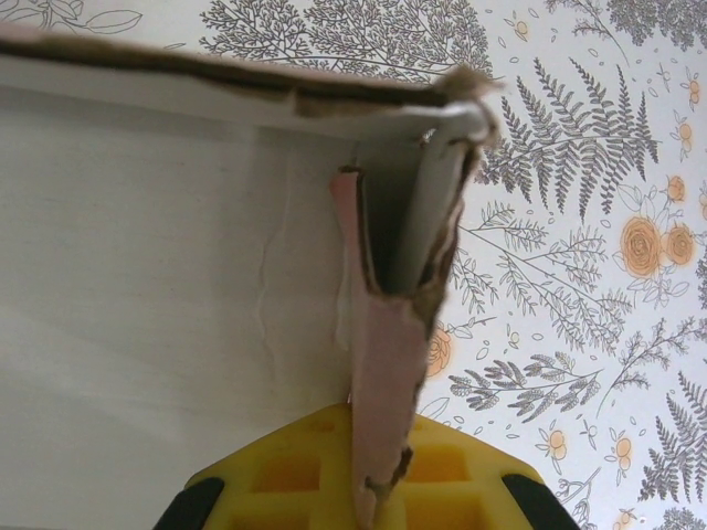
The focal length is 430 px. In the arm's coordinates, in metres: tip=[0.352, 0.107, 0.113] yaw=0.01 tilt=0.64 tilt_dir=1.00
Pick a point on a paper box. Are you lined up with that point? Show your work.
Paper box: at (175, 311)
Going straight down, the gripper lands at: (294, 382)
Gap right in the image ≈ -0.039 m
Gap up in the image ≈ 0.024 m
Image right, in the arm's axes = (cos(yaw), sin(yaw)) = (cos(0.01), sin(0.01)) = (1.000, 0.010)
Image up, in the arm's axes = (-sin(yaw), cos(yaw)) = (-0.010, 1.000)
Move = gap right × image right + gap up × image up = -0.039 × (1.000, 0.010) + 0.024 × (-0.010, 1.000) = (-0.039, 0.024) m
New position = tip + move = (0.352, 0.107) + (-0.039, 0.024) = (0.313, 0.131) m
Distance to move = √((-0.039)² + 0.024²) = 0.046 m
Lined up (within 0.02 m)? 0.046 ≥ 0.02, so no
